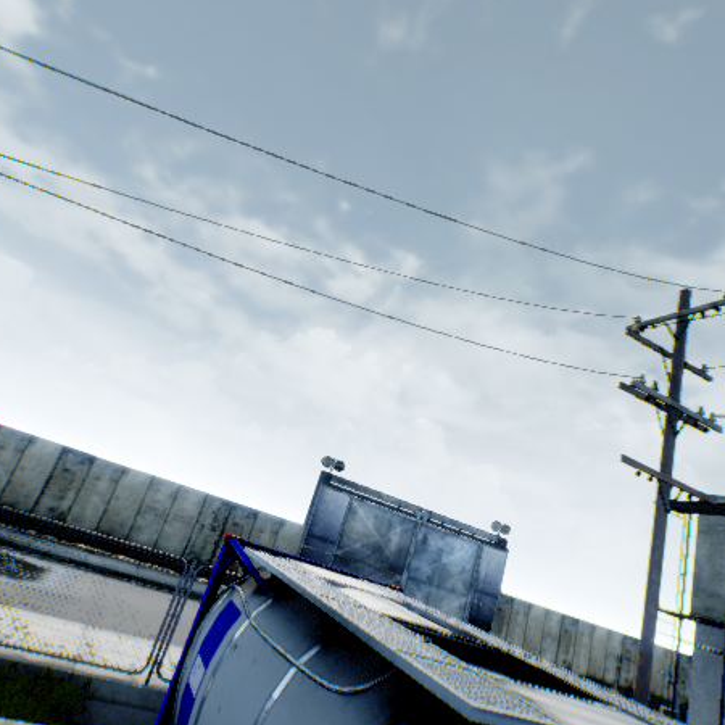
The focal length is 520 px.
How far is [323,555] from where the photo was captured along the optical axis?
24597 mm

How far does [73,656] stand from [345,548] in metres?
17.1

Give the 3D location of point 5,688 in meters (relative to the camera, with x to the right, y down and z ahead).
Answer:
(-5.16, 4.73, 7.56)

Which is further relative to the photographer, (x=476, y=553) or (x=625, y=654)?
(x=625, y=654)

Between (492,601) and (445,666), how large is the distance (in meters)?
27.8

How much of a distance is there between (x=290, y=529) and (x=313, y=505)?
5.20ft

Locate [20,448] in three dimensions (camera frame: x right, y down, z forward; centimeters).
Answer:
(-1362, 344, 2063)

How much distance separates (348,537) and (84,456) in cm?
1242

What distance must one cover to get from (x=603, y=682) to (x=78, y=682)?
1227 inches

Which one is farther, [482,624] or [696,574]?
[482,624]

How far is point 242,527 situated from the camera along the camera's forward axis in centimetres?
2347

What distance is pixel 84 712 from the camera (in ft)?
29.5

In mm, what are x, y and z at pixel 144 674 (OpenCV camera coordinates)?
(-4167, 5958, 9967)

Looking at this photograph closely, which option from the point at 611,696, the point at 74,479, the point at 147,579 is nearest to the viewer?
the point at 611,696

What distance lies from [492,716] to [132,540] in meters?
22.6

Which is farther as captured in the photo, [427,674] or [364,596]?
[364,596]

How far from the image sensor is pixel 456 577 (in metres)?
27.3

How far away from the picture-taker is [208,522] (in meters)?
22.9

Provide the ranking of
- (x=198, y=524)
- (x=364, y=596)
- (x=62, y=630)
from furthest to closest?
1. (x=198, y=524)
2. (x=62, y=630)
3. (x=364, y=596)

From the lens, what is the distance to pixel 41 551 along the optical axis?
17.8 metres

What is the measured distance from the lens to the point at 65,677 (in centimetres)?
890

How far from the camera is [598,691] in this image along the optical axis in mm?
4179

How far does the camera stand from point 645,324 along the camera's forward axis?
10765 mm
